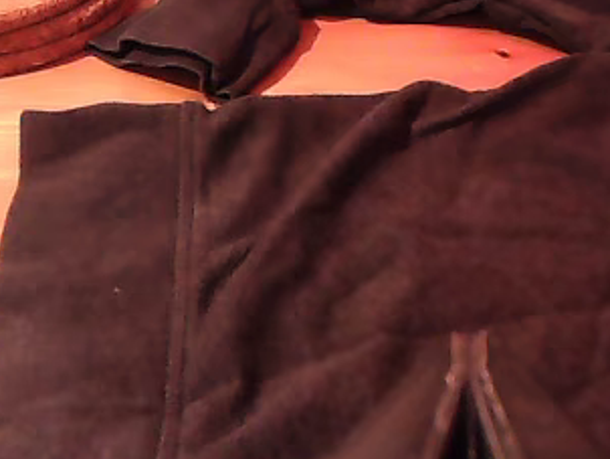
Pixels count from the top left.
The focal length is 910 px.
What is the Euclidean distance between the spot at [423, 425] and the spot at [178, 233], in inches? 10.9 inches
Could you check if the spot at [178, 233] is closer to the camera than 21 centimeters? no
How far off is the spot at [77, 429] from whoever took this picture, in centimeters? 30.3 centimeters
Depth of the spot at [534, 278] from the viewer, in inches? 14.2 inches
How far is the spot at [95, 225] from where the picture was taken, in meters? 0.370 meters
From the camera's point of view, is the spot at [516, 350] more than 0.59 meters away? no
